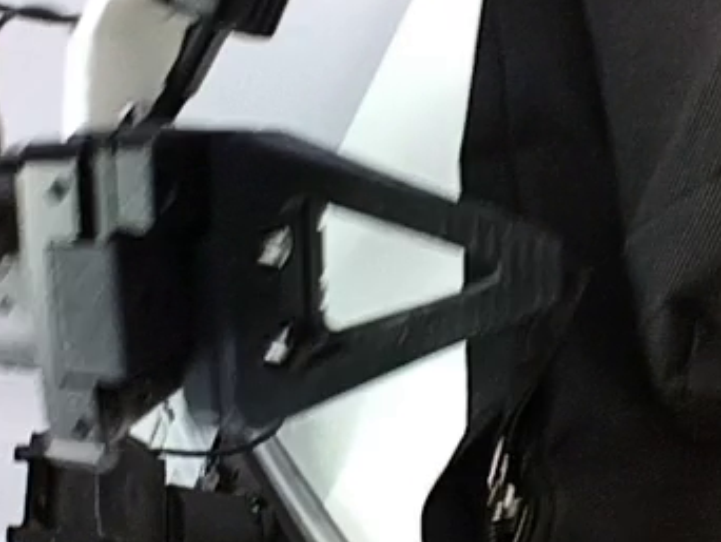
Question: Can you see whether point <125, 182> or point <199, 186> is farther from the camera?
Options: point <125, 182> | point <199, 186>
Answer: point <199, 186>

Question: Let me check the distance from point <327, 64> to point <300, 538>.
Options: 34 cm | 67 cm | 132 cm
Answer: 34 cm

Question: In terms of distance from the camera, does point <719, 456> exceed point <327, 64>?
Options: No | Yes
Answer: No

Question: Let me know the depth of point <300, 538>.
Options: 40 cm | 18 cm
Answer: 40 cm

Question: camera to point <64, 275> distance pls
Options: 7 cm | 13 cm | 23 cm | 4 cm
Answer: 13 cm

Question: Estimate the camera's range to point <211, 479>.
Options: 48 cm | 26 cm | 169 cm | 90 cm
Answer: 48 cm

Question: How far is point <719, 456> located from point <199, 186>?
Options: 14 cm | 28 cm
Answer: 14 cm

